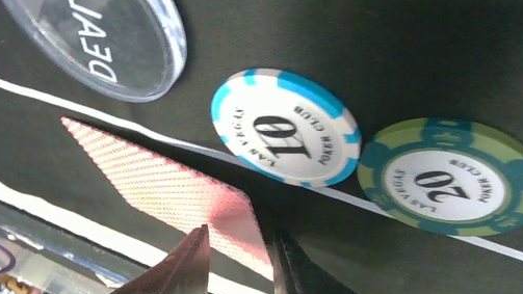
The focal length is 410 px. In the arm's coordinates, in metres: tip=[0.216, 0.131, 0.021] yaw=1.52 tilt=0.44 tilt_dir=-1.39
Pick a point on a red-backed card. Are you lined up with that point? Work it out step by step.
Red-backed card: pixel (165, 181)
Where the gripper would land: (248, 223)
Offset right in the picture ≈ -0.035 m
Offset up in the picture ≈ 0.005 m
Picture right, in the arm's axes = (cos(yaw), sin(yaw)) = (cos(1.52), sin(1.52)) = (0.051, 0.999)
Picture up, in the arm's axes = (-sin(yaw), cos(yaw)) = (-0.999, 0.051)
Move = offset right × picture right + offset up × picture up = -0.035 × (0.051, 0.999) + 0.005 × (-0.999, 0.051) = (-0.007, -0.035) m
Goal = tip + move = (0.216, 0.131) + (-0.007, -0.035) = (0.209, 0.096) m
Length of the move = √((-0.007)² + (-0.035)²) = 0.036 m
Lined up (within 0.02 m)? 0.036 ≥ 0.02, so no
